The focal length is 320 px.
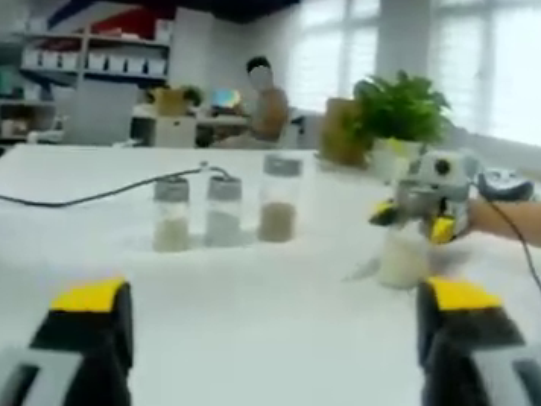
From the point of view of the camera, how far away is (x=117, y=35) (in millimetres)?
3986

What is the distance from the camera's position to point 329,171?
107.0cm

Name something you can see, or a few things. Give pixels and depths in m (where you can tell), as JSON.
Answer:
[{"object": "potted plant", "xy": [398, 111], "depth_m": 0.958}, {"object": "black cable", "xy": [72, 203]}]

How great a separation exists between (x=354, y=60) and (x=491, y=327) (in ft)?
11.824

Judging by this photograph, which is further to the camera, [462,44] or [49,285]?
[462,44]

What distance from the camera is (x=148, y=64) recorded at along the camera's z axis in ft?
14.468

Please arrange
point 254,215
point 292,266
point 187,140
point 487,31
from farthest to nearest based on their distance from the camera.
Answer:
point 187,140 → point 487,31 → point 254,215 → point 292,266

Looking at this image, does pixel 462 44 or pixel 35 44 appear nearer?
pixel 462 44

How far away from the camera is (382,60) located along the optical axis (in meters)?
2.833

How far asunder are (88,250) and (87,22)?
5236 mm

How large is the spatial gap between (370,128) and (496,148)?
66.65 inches

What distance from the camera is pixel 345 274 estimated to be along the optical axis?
1.275 feet

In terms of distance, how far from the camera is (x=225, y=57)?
196.85 inches

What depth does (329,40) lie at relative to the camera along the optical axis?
3482 millimetres

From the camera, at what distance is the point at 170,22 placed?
14.363 ft

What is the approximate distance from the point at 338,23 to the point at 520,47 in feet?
7.425

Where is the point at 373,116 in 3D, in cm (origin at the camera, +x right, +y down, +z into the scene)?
(34.6, -28.3, 99.9)

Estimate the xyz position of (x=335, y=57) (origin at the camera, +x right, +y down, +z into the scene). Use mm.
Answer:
(776, -1715, 3439)
